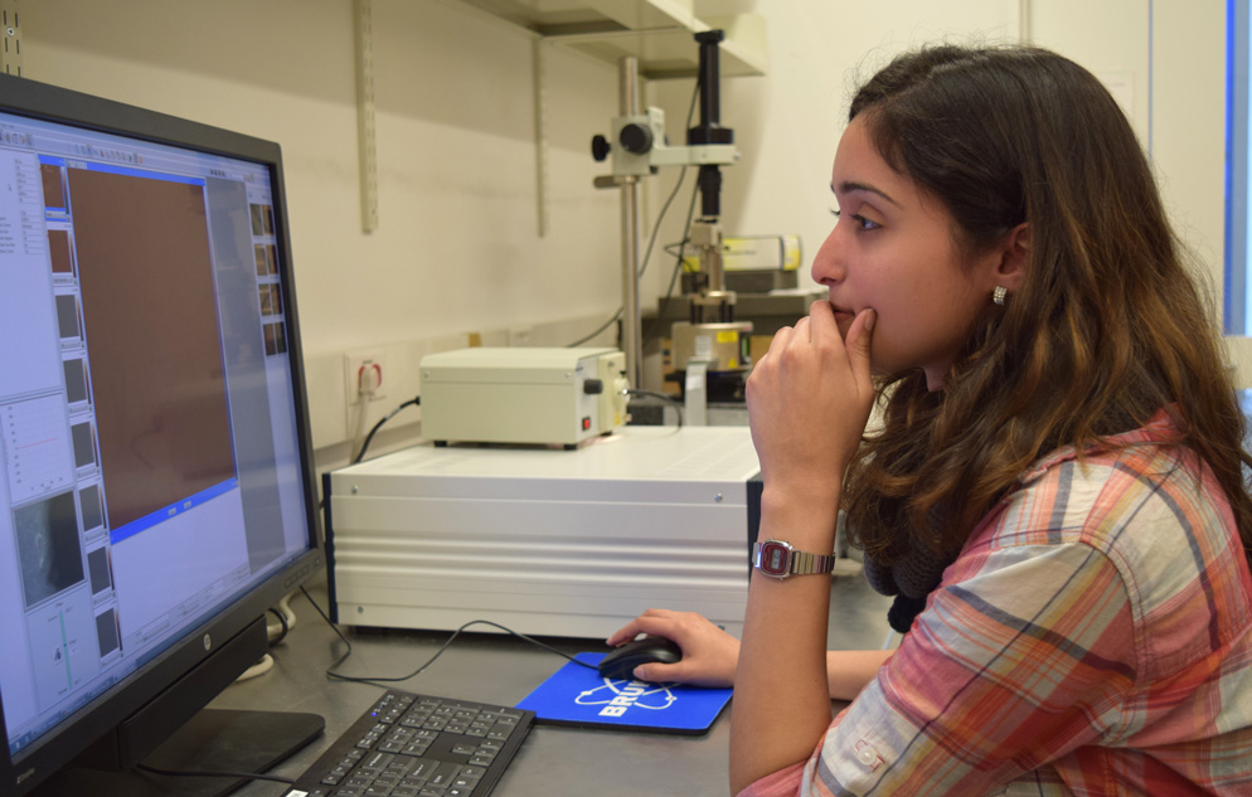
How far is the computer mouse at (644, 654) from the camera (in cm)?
104.5
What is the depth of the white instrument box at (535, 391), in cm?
136.2
